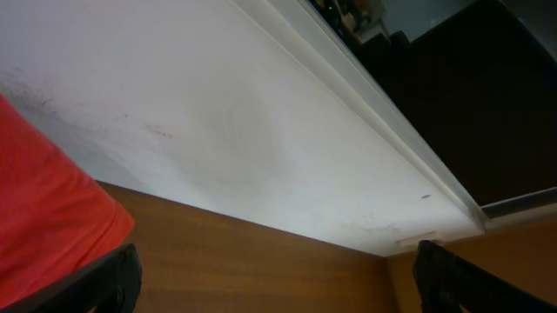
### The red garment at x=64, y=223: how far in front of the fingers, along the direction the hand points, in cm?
That'd be 13.7 cm.

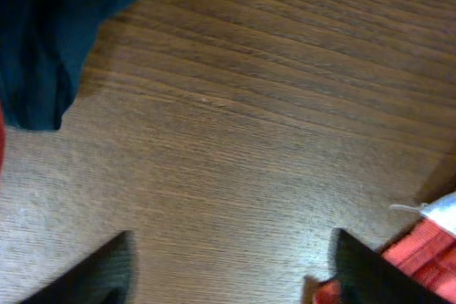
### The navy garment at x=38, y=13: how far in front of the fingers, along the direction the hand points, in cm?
That'd be 2.7 cm.

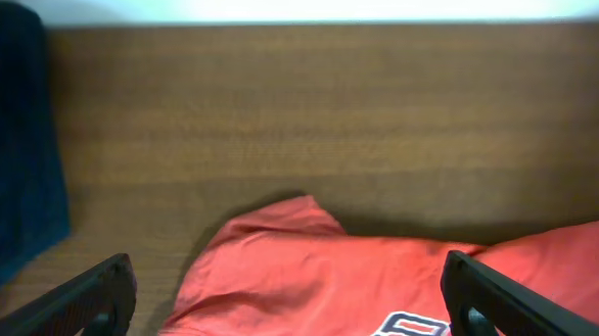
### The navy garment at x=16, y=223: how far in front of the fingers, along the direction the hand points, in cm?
That'd be 12.7 cm.

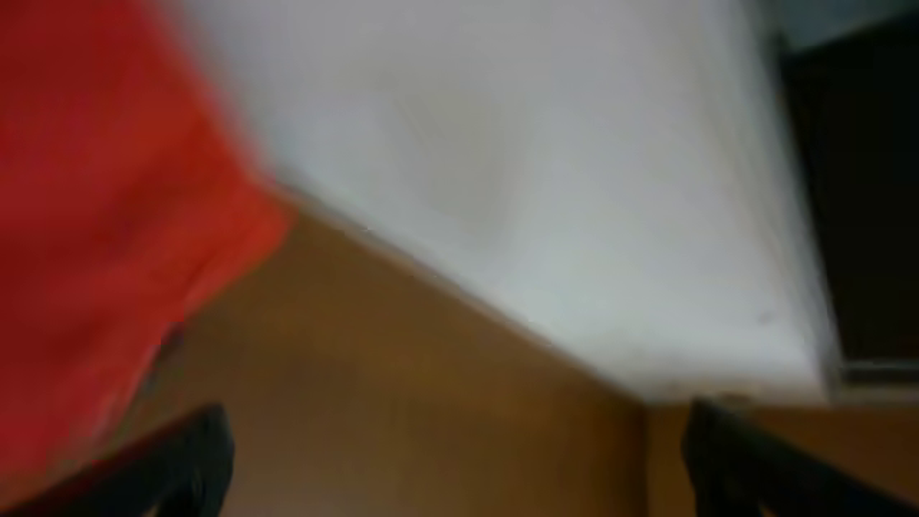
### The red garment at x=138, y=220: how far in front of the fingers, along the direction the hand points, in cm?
That'd be 15.2 cm.

